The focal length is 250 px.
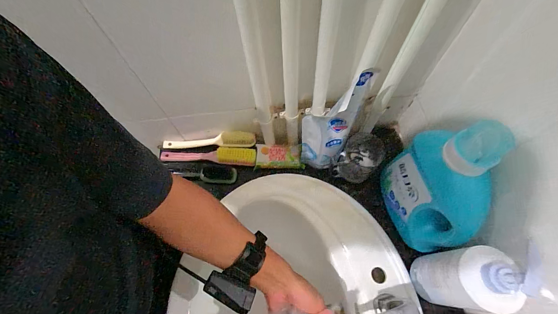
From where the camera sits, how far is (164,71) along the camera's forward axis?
0.46 m

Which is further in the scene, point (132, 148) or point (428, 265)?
point (428, 265)

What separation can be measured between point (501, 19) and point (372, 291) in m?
0.47

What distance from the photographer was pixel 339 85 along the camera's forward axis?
0.46m

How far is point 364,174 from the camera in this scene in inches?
21.28

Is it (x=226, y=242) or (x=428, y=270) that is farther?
(x=428, y=270)

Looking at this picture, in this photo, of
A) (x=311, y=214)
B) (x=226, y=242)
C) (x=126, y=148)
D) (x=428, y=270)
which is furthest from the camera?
(x=311, y=214)

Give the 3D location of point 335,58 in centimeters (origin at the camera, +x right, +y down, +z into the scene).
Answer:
(9.4, -16.5, 42.3)

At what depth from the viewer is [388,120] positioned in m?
0.62

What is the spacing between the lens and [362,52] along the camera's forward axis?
0.40m

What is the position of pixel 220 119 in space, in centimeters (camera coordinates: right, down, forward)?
(-12.6, -8.1, 54.7)

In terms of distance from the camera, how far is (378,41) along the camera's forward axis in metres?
0.39

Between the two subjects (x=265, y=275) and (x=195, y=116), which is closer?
(x=265, y=275)

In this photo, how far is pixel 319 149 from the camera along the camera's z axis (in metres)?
0.50

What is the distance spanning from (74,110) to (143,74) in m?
0.20

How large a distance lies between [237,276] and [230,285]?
15 millimetres

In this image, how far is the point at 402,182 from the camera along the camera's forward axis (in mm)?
466

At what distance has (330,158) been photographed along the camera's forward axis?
53.2cm

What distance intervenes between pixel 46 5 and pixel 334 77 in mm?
411

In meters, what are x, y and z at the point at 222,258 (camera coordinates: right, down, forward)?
(-0.081, 0.146, 0.366)

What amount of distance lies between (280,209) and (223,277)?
218 mm

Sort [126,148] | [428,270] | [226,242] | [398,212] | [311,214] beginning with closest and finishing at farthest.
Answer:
[126,148] < [226,242] < [428,270] < [398,212] < [311,214]

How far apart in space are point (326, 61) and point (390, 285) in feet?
1.38
